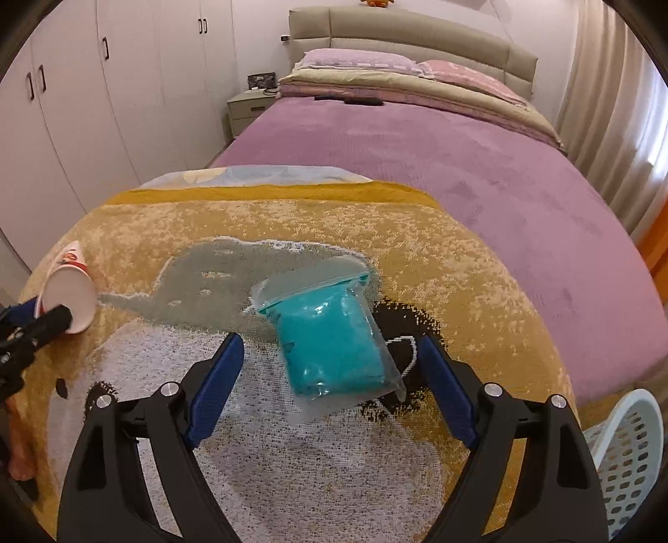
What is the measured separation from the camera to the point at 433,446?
3.53 inches

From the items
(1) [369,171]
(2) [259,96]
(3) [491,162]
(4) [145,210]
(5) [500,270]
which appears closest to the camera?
(5) [500,270]

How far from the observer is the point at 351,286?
12.1cm

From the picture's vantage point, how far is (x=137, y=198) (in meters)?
0.212

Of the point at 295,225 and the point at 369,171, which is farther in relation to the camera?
the point at 369,171

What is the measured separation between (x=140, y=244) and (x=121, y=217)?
0.244 feet

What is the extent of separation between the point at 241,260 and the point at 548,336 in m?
0.205

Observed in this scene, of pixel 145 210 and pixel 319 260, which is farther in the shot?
pixel 145 210

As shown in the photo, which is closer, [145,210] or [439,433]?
[439,433]

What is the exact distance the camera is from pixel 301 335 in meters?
0.104

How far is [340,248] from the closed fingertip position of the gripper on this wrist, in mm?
56

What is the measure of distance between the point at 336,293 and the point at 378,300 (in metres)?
0.030

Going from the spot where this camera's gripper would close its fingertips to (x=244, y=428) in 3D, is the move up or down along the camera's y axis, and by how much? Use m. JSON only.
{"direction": "down", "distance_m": 0.035}

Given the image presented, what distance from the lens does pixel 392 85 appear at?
1024 millimetres

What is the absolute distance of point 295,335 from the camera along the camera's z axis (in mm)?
105

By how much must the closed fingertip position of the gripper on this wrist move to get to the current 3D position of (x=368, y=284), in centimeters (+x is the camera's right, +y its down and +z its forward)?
(1.7, -3.0, 0.8)

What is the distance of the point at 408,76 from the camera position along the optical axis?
3.350 ft

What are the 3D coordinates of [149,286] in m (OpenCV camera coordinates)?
(-0.125, 0.010, 0.142)

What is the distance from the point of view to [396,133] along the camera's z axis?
77.7cm

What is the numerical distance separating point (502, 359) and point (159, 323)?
0.647 ft

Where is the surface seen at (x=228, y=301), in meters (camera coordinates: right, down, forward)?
(-0.060, 0.017, 0.137)

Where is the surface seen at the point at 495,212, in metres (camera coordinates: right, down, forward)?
(0.385, -0.142, 0.515)

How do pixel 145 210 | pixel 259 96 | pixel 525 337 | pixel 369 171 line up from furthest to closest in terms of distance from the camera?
pixel 259 96, pixel 369 171, pixel 145 210, pixel 525 337

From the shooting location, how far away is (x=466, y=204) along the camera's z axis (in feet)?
1.726

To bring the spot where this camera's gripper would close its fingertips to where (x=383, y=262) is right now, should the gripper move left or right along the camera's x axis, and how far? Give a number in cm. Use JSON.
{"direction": "right", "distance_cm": 2.7}

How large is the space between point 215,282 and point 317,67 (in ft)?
4.719

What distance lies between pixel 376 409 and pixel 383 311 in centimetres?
5.0
